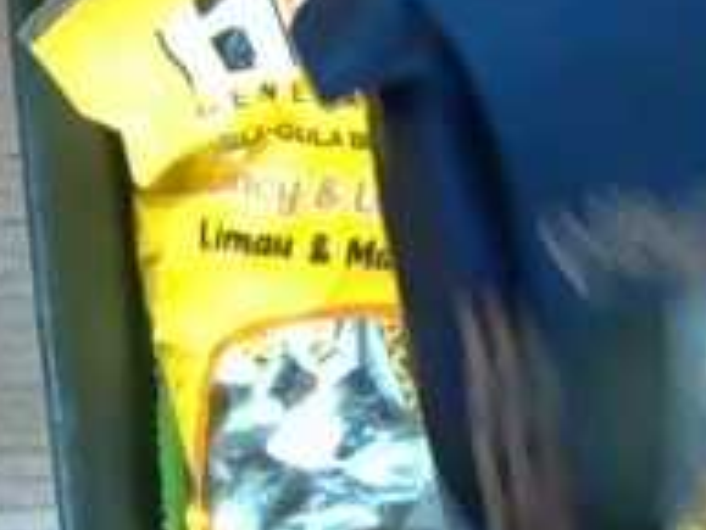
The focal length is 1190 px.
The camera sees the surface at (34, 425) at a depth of 23.7 cm.
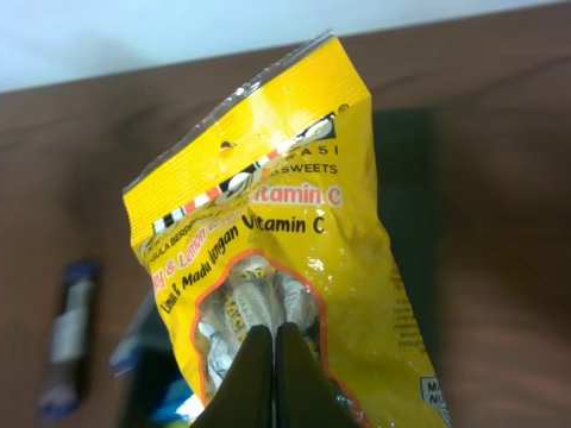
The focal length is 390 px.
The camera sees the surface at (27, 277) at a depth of 43.4 cm.
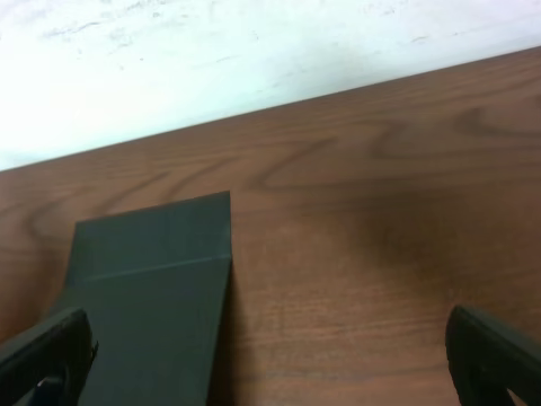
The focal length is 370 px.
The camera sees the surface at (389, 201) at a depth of 35.8 cm.
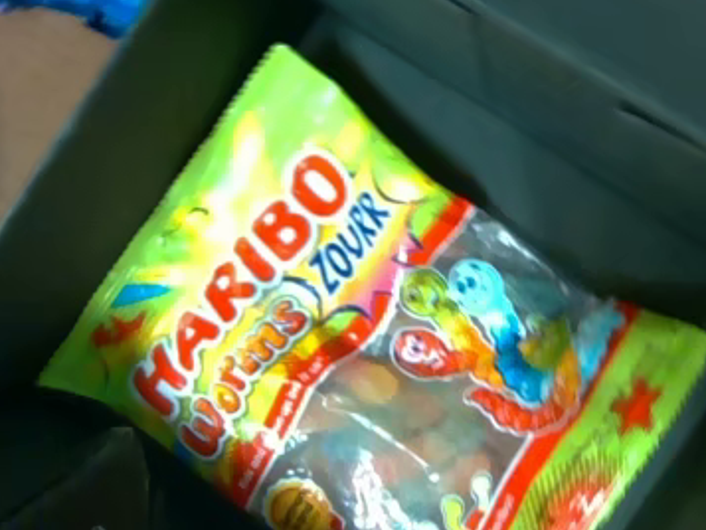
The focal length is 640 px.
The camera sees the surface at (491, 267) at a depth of 20.7 cm.
